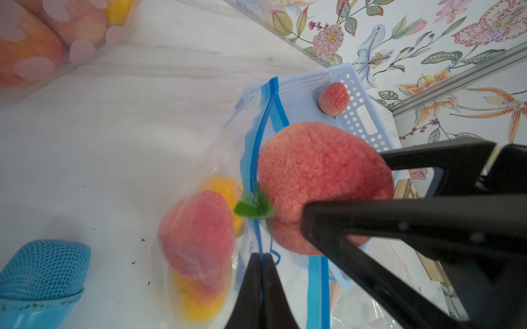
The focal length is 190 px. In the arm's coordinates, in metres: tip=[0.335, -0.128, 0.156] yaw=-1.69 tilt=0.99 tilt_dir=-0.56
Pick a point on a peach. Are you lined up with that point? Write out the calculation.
Peach: pixel (321, 176)
Where the gripper would land if lowered straight down: (190, 252)
Gap right in the picture ≈ 0.014 m
Gap up in the picture ≈ 0.038 m
Picture right, in the arm's axes = (cos(yaw), sin(yaw)) = (cos(-1.69), sin(-1.69)) = (-0.119, -0.993)
Picture up, in the arm's axes = (-sin(yaw), cos(yaw)) = (0.993, -0.119)
Move = gap right * picture right + gap up * picture up = 0.014 * (-0.119, -0.993) + 0.038 * (0.993, -0.119) = (0.036, -0.018) m
Goal = tip + move = (0.335, -0.128) + (0.036, -0.018) = (0.371, -0.146) m
Distance to move = sqrt(0.036^2 + (-0.018)^2) = 0.040 m
Lined up (within 0.02 m)? 0.040 >= 0.02, so no
